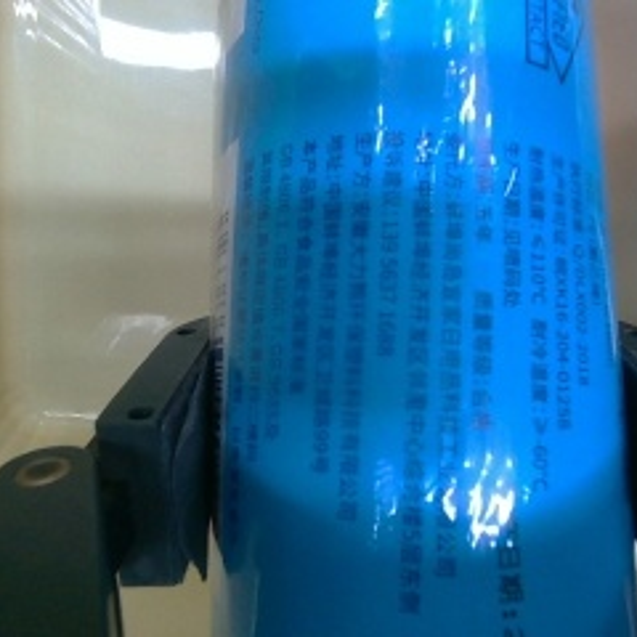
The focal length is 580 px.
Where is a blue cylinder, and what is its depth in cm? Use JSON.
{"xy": [420, 330], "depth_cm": 6.3}
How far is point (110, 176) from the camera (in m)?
0.206
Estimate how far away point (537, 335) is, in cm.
6.5
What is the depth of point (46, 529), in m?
0.057
